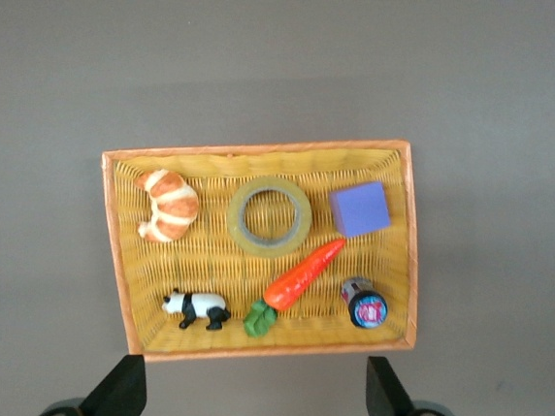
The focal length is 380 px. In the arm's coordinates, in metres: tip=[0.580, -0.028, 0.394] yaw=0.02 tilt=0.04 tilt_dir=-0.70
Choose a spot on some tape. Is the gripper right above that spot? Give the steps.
Tape: at (267, 247)
Going straight down, the gripper lands at: (265, 254)
Gap right in the image ≈ 0.002 m
Gap up in the image ≈ 0.010 m
Image right, in the arm's axes = (cos(yaw), sin(yaw)) = (cos(0.02), sin(0.02)) = (1.000, 0.020)
Image up, in the arm's axes = (-sin(yaw), cos(yaw)) = (-0.020, 1.000)
Move = gap right * image right + gap up * image up = 0.002 * (1.000, 0.020) + 0.010 * (-0.020, 1.000) = (0.002, 0.010) m
Target = tip + move = (0.580, -0.028) + (0.002, 0.010) = (0.582, -0.018) m
Distance to move = sqrt(0.002^2 + 0.010^2) = 0.010 m
Lined up (within 0.02 m)? 0.010 < 0.02, so yes
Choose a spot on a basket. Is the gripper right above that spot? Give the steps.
Basket: at (202, 262)
Going straight down, the gripper lands at: (265, 254)
Gap right in the image ≈ -0.093 m
Gap up in the image ≈ -0.017 m
Image right, in the arm's axes = (cos(yaw), sin(yaw)) = (cos(0.02), sin(0.02)) = (1.000, 0.020)
Image up, in the arm's axes = (-sin(yaw), cos(yaw)) = (-0.020, 1.000)
Move = gap right * image right + gap up * image up = -0.093 * (1.000, 0.020) + (-0.017) * (-0.020, 1.000) = (-0.093, -0.019) m
Target = tip + move = (0.580, -0.028) + (-0.093, -0.019) = (0.487, -0.047) m
Distance to move = sqrt((-0.093)^2 + (-0.019)^2) = 0.095 m
Lined up (within 0.02 m)? 0.095 >= 0.02, so no
